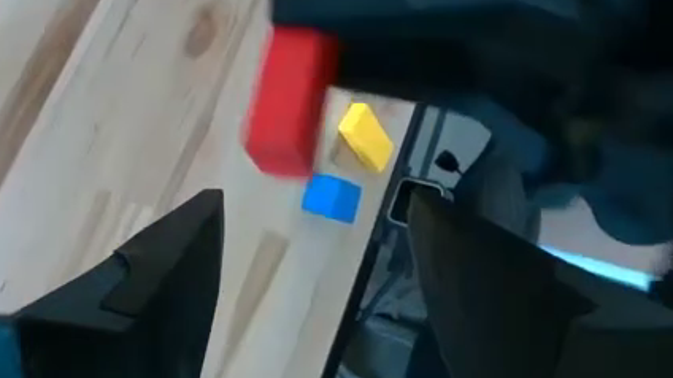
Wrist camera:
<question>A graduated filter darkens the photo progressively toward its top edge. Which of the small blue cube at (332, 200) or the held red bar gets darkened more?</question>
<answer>The held red bar</answer>
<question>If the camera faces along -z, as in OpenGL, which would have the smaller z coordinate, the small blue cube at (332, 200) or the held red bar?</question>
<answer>The small blue cube</answer>
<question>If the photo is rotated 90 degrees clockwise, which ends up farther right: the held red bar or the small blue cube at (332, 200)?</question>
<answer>The held red bar</answer>
